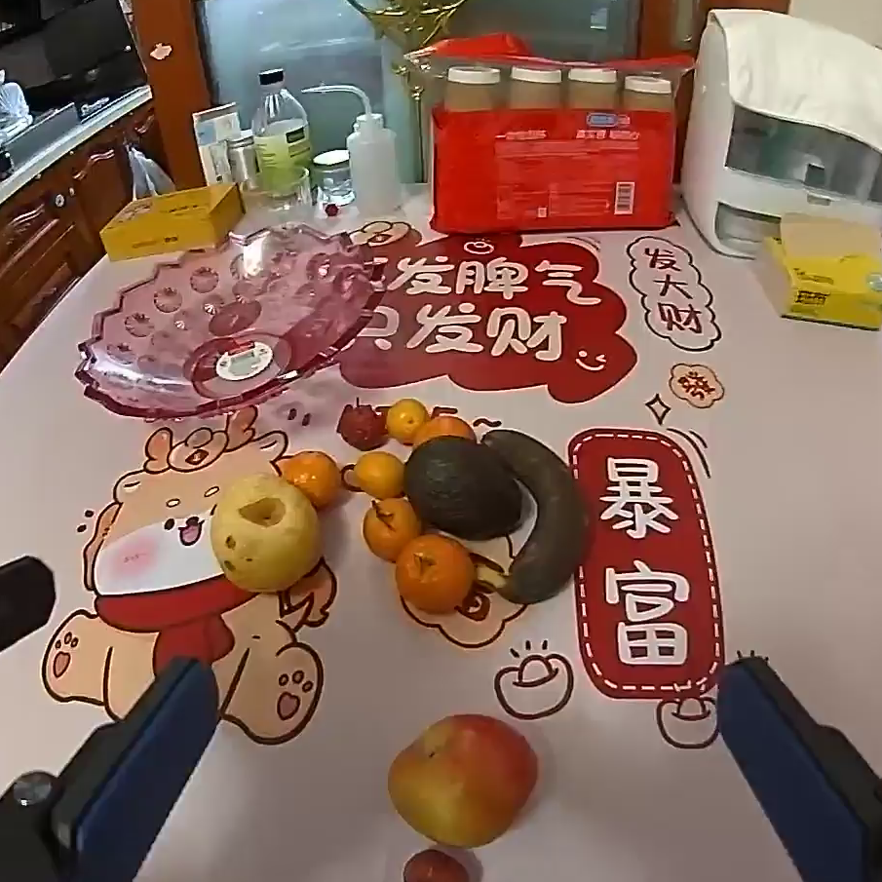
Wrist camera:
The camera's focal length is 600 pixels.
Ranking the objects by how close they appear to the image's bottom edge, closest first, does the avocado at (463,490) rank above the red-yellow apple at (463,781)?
No.

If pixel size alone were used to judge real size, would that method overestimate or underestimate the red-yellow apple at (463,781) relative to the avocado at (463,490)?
Overestimate.

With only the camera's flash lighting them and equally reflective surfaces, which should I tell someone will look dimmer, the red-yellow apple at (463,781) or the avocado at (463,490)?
The avocado.

